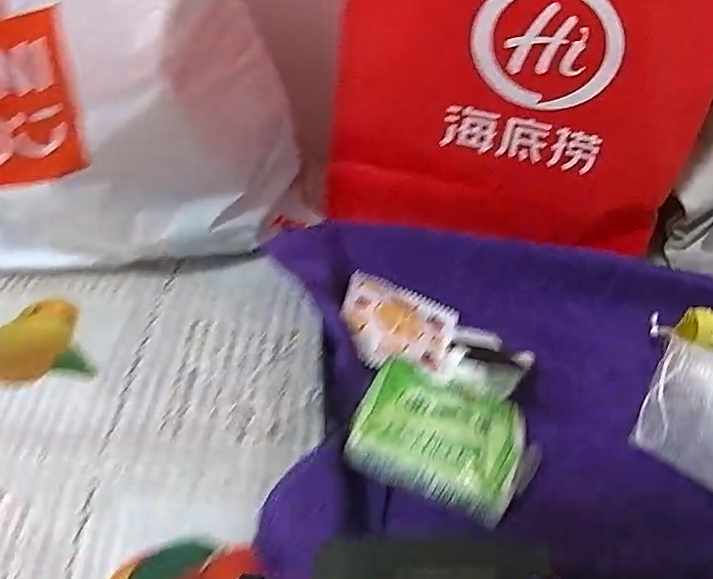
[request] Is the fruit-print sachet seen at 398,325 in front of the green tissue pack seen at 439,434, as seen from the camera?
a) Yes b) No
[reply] b)
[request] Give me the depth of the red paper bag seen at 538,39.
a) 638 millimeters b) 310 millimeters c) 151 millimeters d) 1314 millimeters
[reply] b)
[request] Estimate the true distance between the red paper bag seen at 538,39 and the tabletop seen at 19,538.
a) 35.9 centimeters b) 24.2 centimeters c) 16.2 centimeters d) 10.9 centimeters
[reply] a)
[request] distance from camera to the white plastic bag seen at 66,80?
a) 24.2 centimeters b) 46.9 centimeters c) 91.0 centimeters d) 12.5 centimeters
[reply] a)
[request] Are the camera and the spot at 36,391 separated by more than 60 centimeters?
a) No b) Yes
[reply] a)
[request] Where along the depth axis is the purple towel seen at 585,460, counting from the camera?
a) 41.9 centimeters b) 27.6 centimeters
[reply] b)
